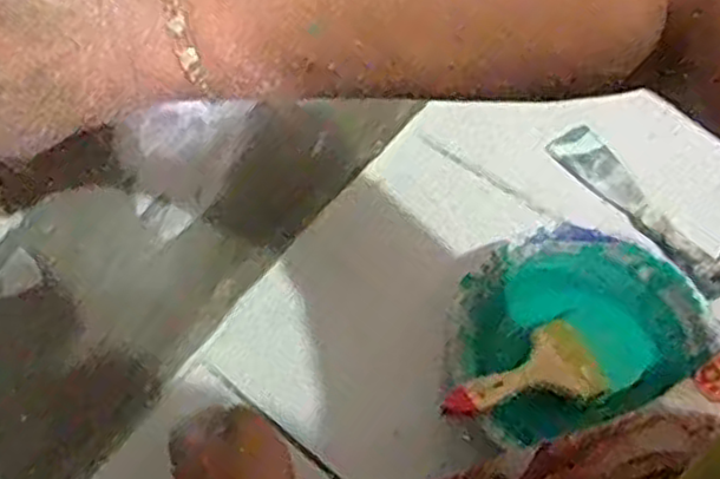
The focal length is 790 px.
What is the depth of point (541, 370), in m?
0.597
